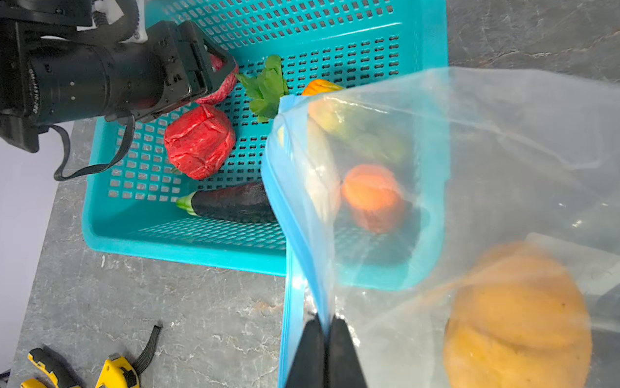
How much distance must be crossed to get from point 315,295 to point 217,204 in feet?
0.939

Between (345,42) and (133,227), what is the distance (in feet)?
0.972

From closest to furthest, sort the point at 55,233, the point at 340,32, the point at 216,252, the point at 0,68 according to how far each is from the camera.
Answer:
the point at 0,68 → the point at 216,252 → the point at 340,32 → the point at 55,233

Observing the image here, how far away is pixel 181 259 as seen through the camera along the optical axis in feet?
0.934

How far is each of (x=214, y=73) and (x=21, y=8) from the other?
14.7 cm

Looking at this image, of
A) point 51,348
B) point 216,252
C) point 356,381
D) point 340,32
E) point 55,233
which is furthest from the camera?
point 55,233

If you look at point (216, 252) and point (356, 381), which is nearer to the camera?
point (356, 381)

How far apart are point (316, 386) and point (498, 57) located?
0.303 metres

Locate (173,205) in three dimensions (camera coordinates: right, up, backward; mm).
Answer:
(-163, -10, -410)

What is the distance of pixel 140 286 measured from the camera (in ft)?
1.502

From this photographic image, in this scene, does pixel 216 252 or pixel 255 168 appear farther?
pixel 255 168

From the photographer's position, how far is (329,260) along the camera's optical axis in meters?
0.095

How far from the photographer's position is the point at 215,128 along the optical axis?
35.9cm

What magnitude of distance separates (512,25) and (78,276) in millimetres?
634

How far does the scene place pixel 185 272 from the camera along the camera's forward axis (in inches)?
16.63

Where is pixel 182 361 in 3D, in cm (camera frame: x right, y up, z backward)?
(-14.5, -17.7, -41.1)

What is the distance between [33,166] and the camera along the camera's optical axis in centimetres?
58.3

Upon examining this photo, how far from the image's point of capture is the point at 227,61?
1.179ft

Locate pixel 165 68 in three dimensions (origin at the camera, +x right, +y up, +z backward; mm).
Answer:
(-120, 99, -270)

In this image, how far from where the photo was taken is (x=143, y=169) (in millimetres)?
385

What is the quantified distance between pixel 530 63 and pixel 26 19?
363mm

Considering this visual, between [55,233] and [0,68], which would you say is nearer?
[0,68]

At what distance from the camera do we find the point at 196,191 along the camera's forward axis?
38.6 cm
